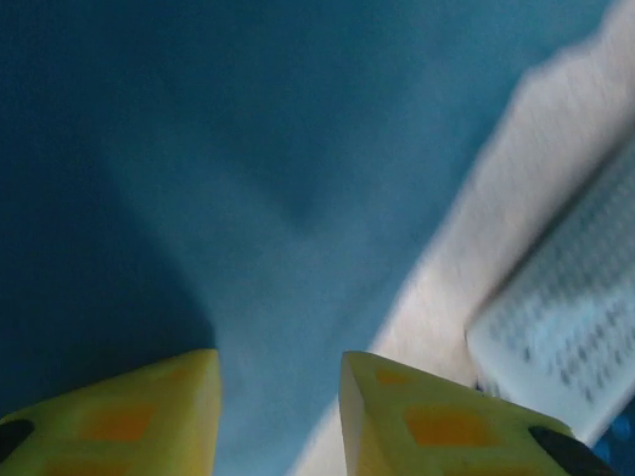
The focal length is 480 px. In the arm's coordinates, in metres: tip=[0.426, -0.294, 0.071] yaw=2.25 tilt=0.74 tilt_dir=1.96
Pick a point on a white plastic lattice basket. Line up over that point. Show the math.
White plastic lattice basket: at (567, 342)
Going straight down, the gripper lands at: (149, 238)
Offset right in the picture ≈ 0.249 m
Offset up in the picture ≈ -0.200 m
Picture right, in the arm's axes = (cos(yaw), sin(yaw)) = (cos(2.25), sin(2.25)) = (-0.628, 0.778)
Picture up, in the arm's axes = (-sin(yaw), cos(yaw)) = (-0.778, -0.628)
Move = offset right · picture right + offset up · picture up = 0.249 · (-0.628, 0.778) + (-0.200) · (-0.778, -0.628) = (-0.001, 0.319) m
New position = tip + move = (0.426, -0.294) + (-0.001, 0.319) = (0.425, 0.025) m
Length of the move = √((-0.001)² + 0.319²) = 0.319 m
Lined up before the move (within 0.02 m)? 0.319 ≥ 0.02, so no
